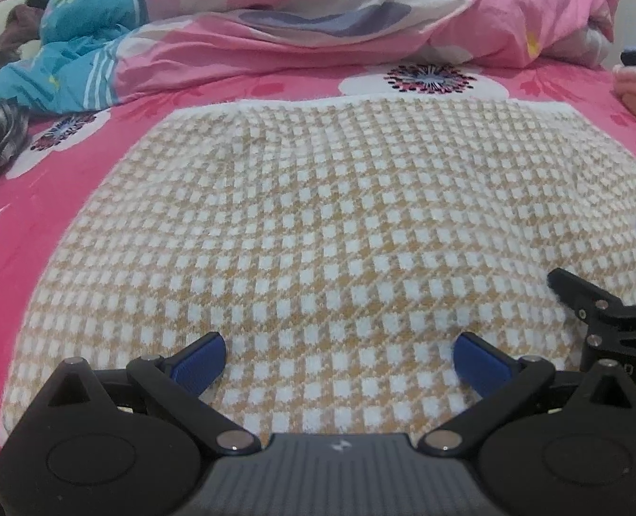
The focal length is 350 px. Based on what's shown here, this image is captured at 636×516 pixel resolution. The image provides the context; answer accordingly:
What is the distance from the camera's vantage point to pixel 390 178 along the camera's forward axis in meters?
0.195

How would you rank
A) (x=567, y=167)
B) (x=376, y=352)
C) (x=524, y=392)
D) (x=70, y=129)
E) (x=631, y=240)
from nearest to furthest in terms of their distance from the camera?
(x=524, y=392) < (x=376, y=352) < (x=631, y=240) < (x=567, y=167) < (x=70, y=129)

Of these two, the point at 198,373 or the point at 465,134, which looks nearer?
the point at 198,373

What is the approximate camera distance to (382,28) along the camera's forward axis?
40.6 centimetres

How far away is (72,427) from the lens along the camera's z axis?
0.181ft

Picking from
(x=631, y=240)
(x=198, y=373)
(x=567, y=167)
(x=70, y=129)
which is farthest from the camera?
(x=70, y=129)

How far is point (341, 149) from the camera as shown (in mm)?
218

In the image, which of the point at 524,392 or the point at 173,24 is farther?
the point at 173,24

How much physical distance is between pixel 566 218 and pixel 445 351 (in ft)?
0.400

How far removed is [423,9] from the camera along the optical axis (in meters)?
0.378

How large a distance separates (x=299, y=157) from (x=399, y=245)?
94mm

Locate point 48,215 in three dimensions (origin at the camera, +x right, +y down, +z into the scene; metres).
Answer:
(-0.278, -0.043, 0.284)

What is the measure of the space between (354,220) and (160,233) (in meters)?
0.109

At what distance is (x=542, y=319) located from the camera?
147 millimetres

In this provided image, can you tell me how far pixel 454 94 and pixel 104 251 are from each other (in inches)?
17.23

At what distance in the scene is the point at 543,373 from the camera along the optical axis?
0.260 feet

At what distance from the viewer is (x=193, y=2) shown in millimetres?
450

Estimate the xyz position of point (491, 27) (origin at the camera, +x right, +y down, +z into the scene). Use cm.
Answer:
(25.5, -34.7, 39.8)

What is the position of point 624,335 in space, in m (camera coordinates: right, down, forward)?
(0.131, 0.034, 0.106)

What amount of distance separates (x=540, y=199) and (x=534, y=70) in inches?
19.81

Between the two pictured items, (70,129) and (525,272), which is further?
(70,129)

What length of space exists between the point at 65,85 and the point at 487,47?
2.494 ft

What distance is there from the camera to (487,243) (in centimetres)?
16.3
